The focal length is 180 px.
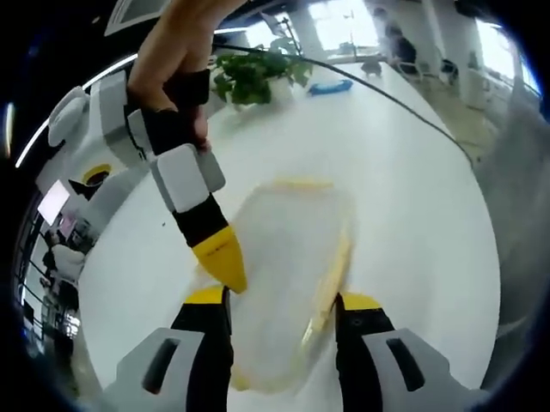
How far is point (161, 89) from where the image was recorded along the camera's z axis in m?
0.078

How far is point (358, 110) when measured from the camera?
406 millimetres

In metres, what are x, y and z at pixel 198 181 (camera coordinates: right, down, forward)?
(-0.038, -0.012, 0.080)

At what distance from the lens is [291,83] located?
565mm

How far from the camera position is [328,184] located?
0.263 metres

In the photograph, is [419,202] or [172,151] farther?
[419,202]

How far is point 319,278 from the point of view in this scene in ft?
0.579

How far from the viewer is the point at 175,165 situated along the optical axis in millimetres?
73

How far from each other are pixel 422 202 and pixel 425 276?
0.322 feet

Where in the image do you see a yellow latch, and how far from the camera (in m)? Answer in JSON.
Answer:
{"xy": [331, 279], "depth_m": 0.171}

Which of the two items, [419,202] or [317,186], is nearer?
[419,202]

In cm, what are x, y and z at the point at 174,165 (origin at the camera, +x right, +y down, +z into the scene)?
(-4.9, -2.0, 7.3)

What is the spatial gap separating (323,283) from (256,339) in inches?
3.60

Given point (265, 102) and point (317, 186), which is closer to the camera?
point (317, 186)

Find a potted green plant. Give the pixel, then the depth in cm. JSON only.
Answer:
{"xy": [253, 77], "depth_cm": 49.3}

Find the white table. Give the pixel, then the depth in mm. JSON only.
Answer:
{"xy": [404, 172], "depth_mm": 224}

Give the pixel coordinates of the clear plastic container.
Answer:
(288, 257)

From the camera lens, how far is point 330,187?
0.256 m

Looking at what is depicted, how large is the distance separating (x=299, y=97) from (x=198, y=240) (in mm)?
738

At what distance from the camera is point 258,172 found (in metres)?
0.350
